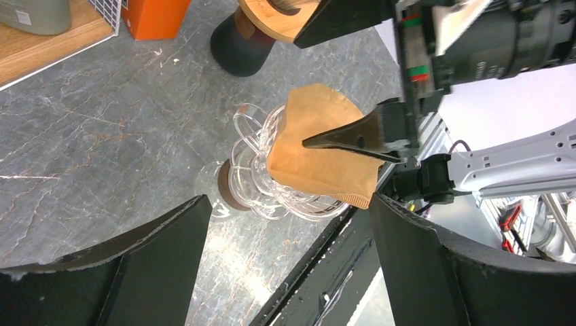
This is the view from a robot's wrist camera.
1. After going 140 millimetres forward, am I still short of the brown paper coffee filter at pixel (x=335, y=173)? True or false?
false
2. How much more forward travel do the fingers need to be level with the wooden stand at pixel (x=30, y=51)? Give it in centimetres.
21.5 centimetres
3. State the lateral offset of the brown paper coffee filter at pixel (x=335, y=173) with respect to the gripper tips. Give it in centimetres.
3.4 centimetres to the right
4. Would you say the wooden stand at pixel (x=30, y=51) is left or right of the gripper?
left
